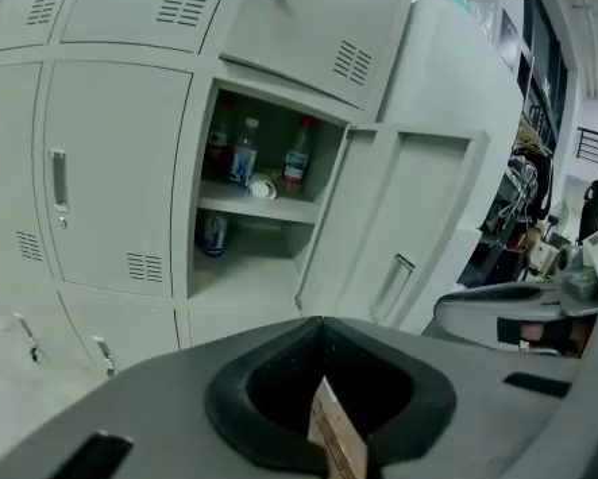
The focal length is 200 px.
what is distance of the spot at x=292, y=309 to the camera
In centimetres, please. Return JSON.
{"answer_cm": 50.2}
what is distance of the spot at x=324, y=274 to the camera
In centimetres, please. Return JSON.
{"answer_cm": 40.7}
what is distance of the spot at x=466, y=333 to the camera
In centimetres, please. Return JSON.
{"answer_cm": 11.5}
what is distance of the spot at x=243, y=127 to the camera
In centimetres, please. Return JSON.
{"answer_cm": 43.8}
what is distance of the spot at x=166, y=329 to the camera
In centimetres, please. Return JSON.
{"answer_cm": 43.1}
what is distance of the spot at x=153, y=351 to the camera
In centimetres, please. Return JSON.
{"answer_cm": 45.5}
